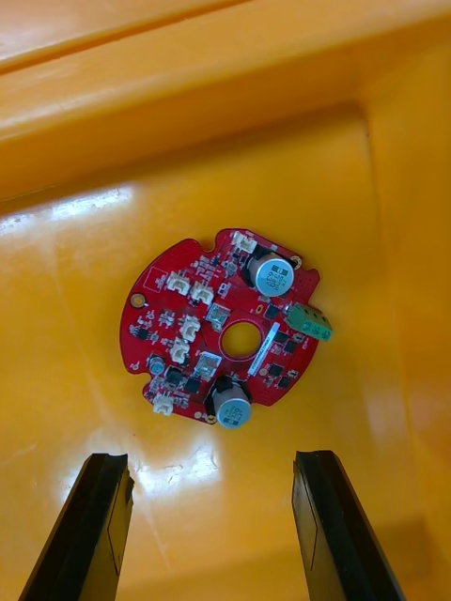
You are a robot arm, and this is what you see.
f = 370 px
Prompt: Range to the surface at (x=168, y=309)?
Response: 157 mm

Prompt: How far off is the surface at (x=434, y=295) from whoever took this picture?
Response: 142 mm

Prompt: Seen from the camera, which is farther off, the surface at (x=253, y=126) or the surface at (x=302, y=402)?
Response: The surface at (x=302, y=402)

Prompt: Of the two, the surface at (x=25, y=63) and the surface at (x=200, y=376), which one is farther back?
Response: The surface at (x=200, y=376)

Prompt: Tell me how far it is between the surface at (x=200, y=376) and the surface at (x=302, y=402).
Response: 56 mm

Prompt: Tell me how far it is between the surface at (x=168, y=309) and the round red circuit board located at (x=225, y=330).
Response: 27 mm

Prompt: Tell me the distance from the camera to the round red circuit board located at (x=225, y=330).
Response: 164 mm

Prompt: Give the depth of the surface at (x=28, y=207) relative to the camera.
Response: 157 mm

